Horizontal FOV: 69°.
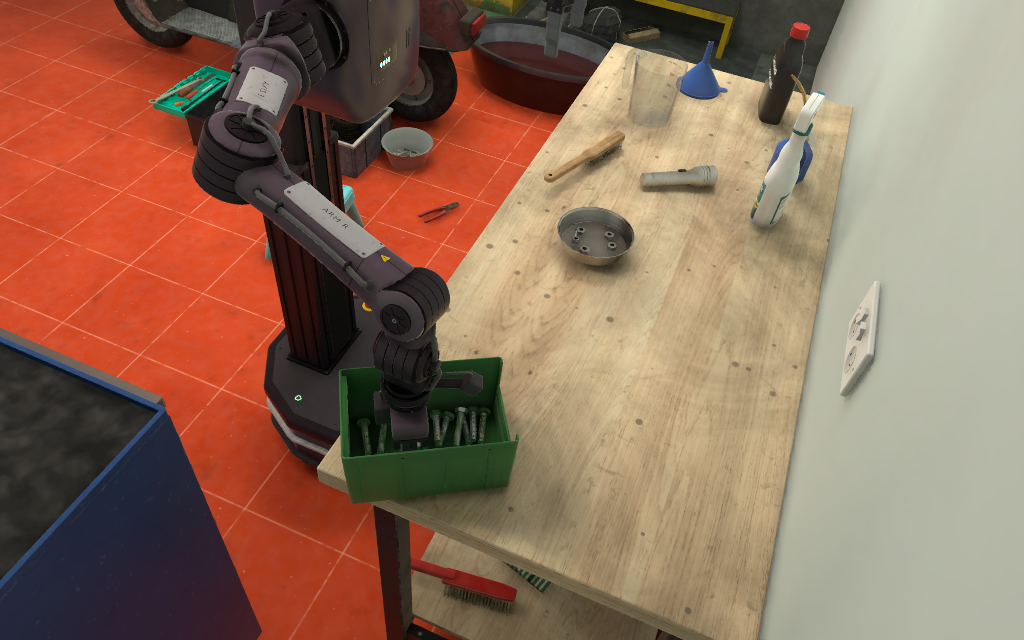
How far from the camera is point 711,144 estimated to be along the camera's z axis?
1.76 m

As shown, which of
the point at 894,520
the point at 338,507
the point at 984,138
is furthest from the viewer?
the point at 338,507

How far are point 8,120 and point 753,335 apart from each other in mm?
3156

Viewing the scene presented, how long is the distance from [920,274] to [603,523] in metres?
0.53

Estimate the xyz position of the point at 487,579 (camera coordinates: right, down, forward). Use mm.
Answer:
(-53, 559, 1613)

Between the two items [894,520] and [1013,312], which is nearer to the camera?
[1013,312]

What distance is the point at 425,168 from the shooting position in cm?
309.3

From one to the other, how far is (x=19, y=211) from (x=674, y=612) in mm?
2752

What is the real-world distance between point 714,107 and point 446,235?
122.8 centimetres

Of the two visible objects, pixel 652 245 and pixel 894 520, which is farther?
pixel 652 245

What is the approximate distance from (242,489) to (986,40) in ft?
6.26

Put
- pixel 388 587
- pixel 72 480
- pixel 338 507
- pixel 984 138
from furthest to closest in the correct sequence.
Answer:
pixel 338 507, pixel 388 587, pixel 72 480, pixel 984 138

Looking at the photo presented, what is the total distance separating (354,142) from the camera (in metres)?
3.17

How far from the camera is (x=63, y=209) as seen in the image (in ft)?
8.99

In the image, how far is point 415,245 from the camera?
9.083 ft

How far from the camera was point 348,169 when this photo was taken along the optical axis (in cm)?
298.5

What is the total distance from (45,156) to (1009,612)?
337.6cm

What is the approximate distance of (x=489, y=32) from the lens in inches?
142.06

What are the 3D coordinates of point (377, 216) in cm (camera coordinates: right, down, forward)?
(-51.4, -39.6, 286.2)

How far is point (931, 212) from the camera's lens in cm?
90.3

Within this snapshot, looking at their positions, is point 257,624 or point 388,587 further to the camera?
point 257,624

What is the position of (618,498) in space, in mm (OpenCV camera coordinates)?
(156, 262, 1100)

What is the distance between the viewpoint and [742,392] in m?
1.26
